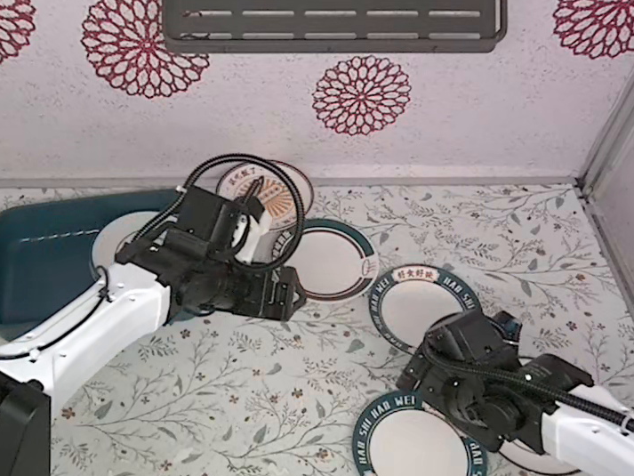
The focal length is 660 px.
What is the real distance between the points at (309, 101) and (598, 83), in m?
0.49
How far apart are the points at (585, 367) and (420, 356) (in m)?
0.36
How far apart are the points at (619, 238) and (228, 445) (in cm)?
82.6
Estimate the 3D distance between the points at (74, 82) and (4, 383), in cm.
74.1
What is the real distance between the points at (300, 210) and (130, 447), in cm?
43.1
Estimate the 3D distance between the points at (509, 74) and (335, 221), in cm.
38.6
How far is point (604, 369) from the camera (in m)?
1.00
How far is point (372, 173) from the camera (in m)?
1.29
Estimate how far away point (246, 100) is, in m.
1.15
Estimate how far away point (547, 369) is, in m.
0.61
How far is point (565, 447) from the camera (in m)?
0.57
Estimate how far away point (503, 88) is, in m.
1.15
